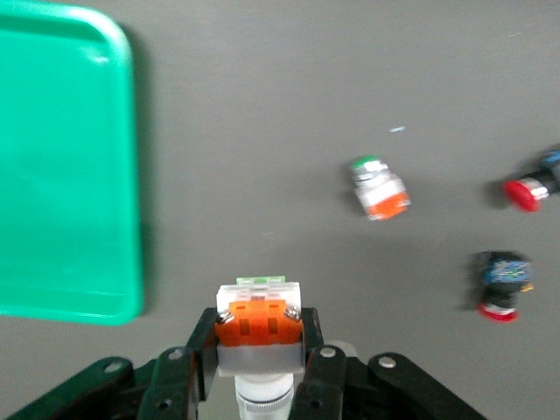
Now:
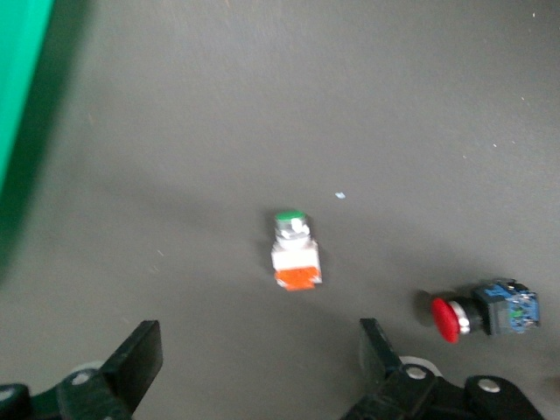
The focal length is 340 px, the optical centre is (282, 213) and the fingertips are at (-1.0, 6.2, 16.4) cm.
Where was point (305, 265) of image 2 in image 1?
[394, 194]
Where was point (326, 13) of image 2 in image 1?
out of view
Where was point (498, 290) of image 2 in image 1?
[556, 155]
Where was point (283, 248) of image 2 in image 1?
[370, 188]
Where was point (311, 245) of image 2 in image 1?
[392, 176]
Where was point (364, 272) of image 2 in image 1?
[440, 183]
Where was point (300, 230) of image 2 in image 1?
[380, 168]
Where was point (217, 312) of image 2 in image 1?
[330, 262]
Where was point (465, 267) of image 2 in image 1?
[522, 147]
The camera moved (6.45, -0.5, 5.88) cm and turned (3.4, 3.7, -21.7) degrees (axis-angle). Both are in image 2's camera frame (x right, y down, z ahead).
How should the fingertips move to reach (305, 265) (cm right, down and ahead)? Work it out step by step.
Same point in image 1: (394, 194)
Lens distortion: small
Without the rotation = (394, 194) rotated by (-3.4, -3.7, 21.7) degrees = (366, 252)
Parallax in x = 366 - 305 = 61 px
Pixels from centre = 366 - 282 = 84 px
Depth = (focal length * move right - pixels from centre * move ahead) / parallax = (340 * 6.45 - 84 * 5.88) / 61 = (2193 - 493.92) / 61 = 1699.08 / 61 = 27.9 cm
Right of the camera = (x - centre x) * depth / focal length = (305 - 282) * 27.9 / 340 = 1.9 cm
Down from the camera = (y - centre y) * depth / focal length = (265 - 213) * 27.9 / 340 = 4.3 cm
From the fingertips = (right, down, depth) - fingertips = (1.9, 4.3, 27.9) - (-1.0, 6.2, 16.4) = (2.9, -1.9, 11.5) cm
Would closing now pinch that exact spot? no
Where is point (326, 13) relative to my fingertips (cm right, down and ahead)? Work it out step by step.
Same point in image 1: out of view, so can't triangulate
Estimated depth: about 25.8 cm
Right of the camera = (x - centre x) * depth / focal length = (326 - 282) * 25.8 / 340 = 3.3 cm
Down from the camera = (y - centre y) * depth / focal length = (13 - 213) * 25.8 / 340 = -15.2 cm
From the fingertips = (right, down, depth) - fingertips = (3.3, -15.2, 25.8) - (-1.0, 6.2, 16.4) = (4.3, -21.4, 9.4) cm
Would closing now pinch that exact spot? no
